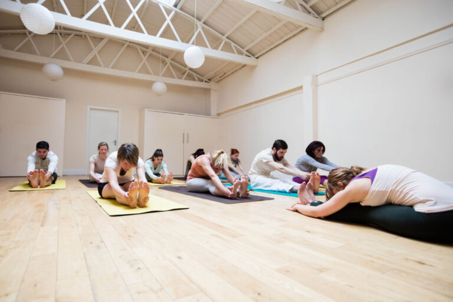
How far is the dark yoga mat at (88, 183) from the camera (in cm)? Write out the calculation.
Opposite edges: (78, 180), (97, 186)
Real size ≈ 36.8 cm
Size in pixels = √((97 − 78)² + (186 − 180)²) = 20 px
Focal length ≈ 250 px
Depth = focal length × real size / size in pixels = 250 × 36.8 / 20 = 460.0 cm
